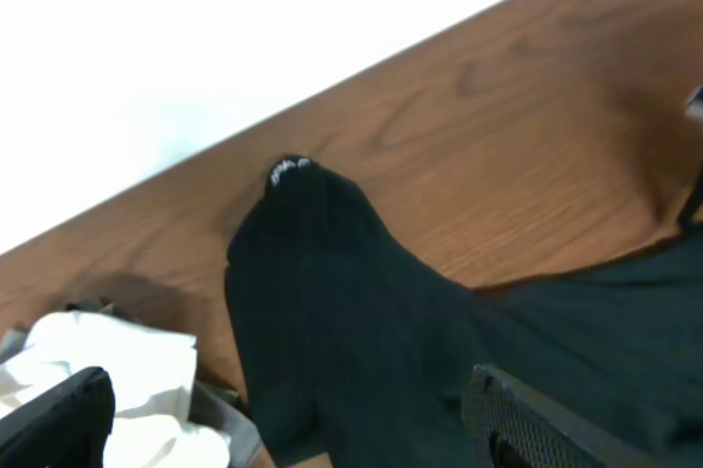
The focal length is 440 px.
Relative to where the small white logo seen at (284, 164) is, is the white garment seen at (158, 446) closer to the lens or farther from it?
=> closer
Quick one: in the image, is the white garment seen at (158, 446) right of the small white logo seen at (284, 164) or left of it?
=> left
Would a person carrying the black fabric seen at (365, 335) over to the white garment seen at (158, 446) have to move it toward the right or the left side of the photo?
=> left
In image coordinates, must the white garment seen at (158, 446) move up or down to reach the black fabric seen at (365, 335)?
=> up
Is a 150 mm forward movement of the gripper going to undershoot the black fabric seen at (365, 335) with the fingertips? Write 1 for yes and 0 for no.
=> 1
